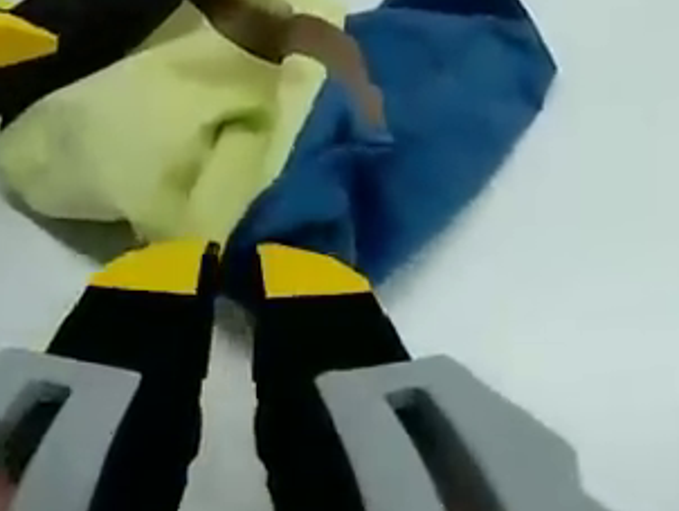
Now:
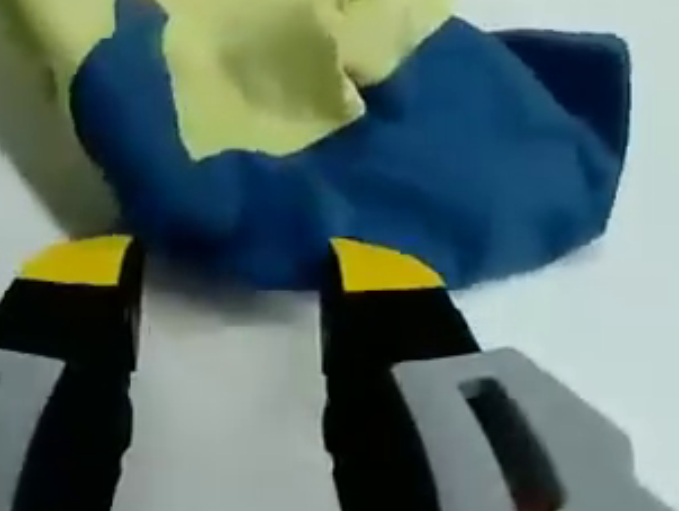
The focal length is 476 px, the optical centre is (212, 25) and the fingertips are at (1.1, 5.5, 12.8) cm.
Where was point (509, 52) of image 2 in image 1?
[397, 10]
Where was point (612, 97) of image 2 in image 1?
out of view
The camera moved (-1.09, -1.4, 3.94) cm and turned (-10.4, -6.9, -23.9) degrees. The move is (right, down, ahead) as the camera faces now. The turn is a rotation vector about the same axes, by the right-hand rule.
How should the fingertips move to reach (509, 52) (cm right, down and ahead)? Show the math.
Match in image 1: (397, 10)
Lens distortion: too large to triangulate
Estimated depth ≈ 18.6 cm
Right of the camera ≈ 13.5 cm
Down from the camera ≈ 1.2 cm
Offset = (right, down, depth) − fingertips = (13.5, 1.2, 18.6) − (1.1, 5.5, 12.8) = (12.4, -4.3, 5.8) cm
Would the fingertips close on that exact spot? no
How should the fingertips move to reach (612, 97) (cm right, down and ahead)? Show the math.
Match in image 1: out of view, so can't triangulate
Estimated depth ≈ 16.2 cm
Right of the camera ≈ 18.7 cm
Down from the camera ≈ 3.4 cm
Offset = (right, down, depth) − fingertips = (18.7, 3.4, 16.2) − (1.1, 5.5, 12.8) = (17.6, -2.1, 3.4) cm
Would the fingertips close on that exact spot? no
